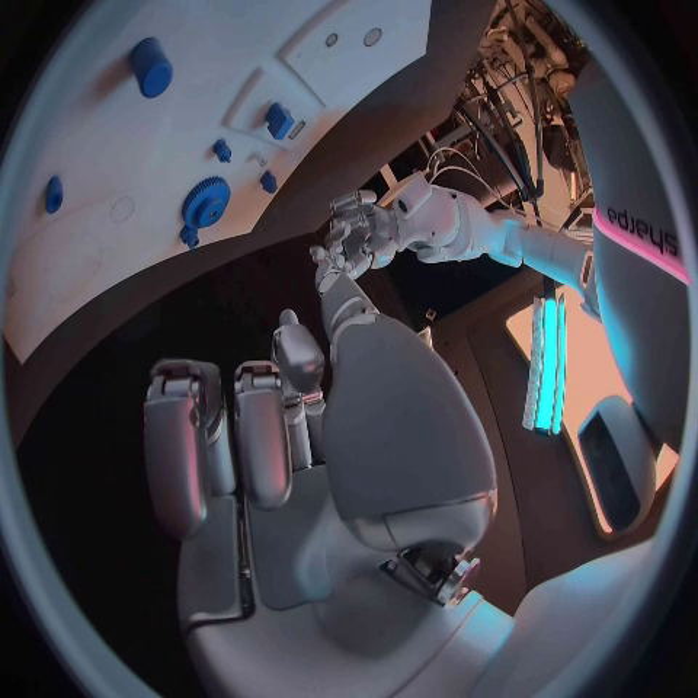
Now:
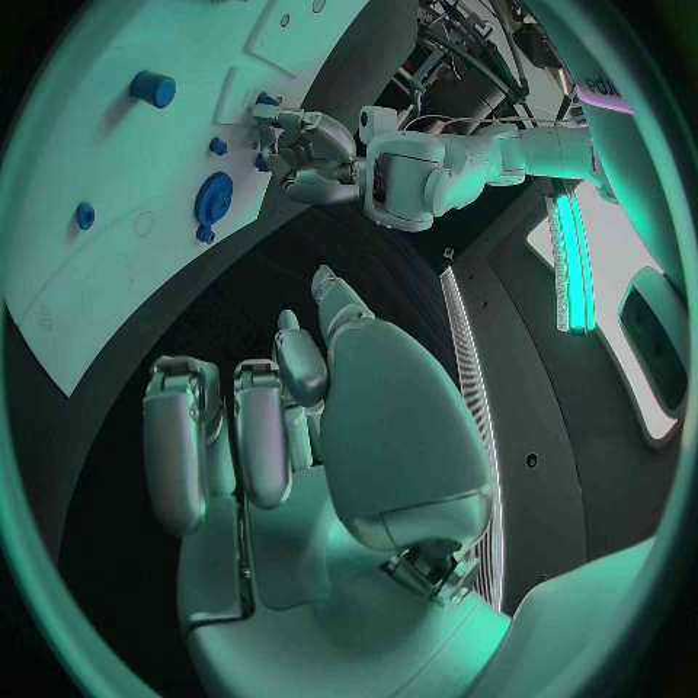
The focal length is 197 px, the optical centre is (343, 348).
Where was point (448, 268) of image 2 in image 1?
[427, 328]
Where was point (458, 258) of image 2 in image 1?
[438, 322]
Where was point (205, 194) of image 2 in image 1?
[197, 196]
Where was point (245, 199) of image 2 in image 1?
[240, 213]
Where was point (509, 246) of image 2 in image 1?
[488, 325]
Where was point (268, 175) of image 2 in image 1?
[271, 195]
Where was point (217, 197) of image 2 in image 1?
[210, 203]
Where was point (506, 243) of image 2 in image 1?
[486, 322]
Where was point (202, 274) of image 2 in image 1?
[180, 272]
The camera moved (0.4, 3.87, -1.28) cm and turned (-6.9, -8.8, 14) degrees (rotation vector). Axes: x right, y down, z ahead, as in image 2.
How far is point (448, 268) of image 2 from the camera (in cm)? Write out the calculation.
Same point in image 1: (427, 328)
Lens distortion: too large to triangulate
Depth by eye ≈ 286.9 cm
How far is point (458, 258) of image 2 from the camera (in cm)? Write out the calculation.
Same point in image 1: (438, 322)
Lens distortion: too large to triangulate
Depth by eye ≈ 271.9 cm
